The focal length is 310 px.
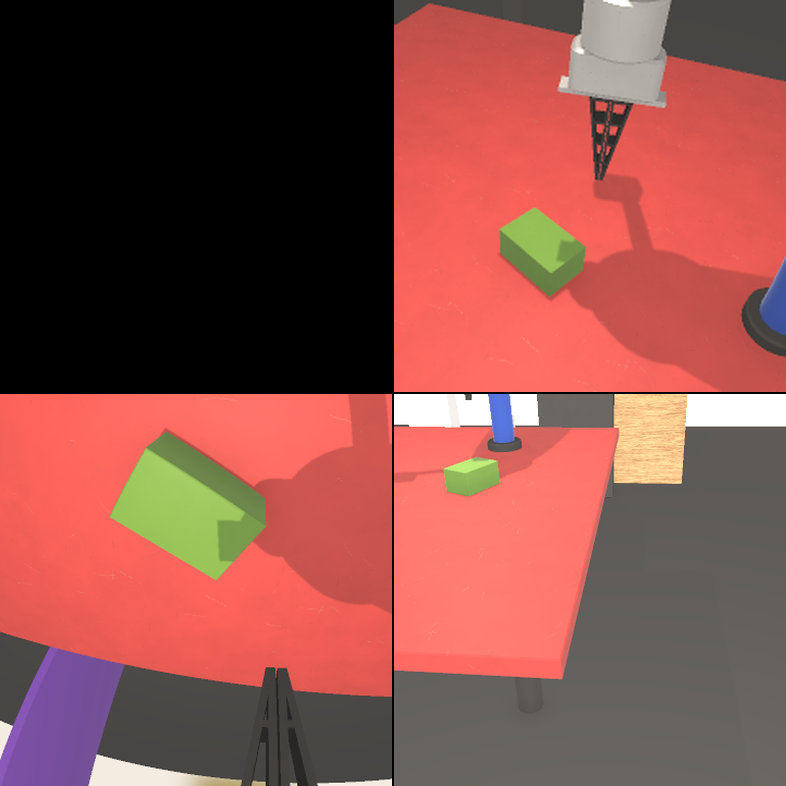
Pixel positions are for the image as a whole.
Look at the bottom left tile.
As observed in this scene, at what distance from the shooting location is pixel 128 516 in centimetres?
22.0

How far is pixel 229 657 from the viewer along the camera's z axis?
39.1cm

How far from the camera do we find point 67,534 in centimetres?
30.5

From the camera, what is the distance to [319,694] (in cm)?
203.2

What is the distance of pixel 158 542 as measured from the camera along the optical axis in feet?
0.76

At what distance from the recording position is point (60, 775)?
1099mm

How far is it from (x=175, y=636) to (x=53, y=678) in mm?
905

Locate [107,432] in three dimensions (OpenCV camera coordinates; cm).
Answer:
(-7.8, -12.8, 22.8)

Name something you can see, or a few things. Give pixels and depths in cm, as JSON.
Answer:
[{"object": "box", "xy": [190, 506], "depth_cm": 20.7}]

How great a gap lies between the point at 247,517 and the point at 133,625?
0.752ft

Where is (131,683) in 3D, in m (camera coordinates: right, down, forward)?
(-0.516, 0.711, 2.301)

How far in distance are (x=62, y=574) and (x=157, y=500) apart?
0.635 feet

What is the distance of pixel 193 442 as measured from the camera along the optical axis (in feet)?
0.73

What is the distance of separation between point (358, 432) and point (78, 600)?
13.63 inches

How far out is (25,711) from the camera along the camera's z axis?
0.89 meters
